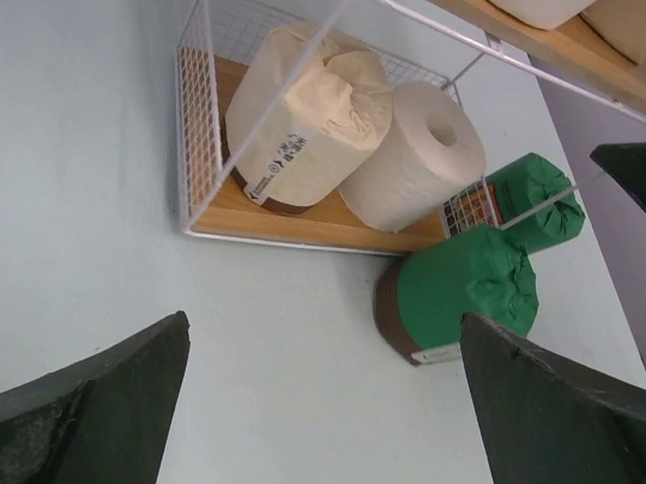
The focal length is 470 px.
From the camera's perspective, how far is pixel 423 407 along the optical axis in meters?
0.46

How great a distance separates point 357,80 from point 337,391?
10.34 inches

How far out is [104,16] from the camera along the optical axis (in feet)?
1.36

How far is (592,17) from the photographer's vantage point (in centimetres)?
32.3

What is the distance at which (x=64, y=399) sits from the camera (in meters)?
0.08

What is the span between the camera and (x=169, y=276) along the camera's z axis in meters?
0.37

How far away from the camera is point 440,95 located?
45.7 centimetres

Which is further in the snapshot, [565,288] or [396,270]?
[565,288]

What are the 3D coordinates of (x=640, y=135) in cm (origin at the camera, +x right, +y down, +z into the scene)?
(54.5, -18.2, 79.7)

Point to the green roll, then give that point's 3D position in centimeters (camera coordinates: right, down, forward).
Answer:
[462,294], at (11.4, 4.3, 38.2)

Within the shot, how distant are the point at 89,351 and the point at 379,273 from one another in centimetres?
28.0

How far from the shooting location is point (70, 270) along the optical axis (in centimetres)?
33.1

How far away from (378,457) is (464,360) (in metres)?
0.31

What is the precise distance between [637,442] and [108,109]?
41.6cm

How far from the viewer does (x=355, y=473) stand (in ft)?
1.29

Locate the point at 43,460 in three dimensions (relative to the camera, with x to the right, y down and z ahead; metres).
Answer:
(-0.044, 0.035, 0.072)

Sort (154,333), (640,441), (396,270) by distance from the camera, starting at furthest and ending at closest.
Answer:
(396,270)
(154,333)
(640,441)

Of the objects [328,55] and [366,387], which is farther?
[366,387]
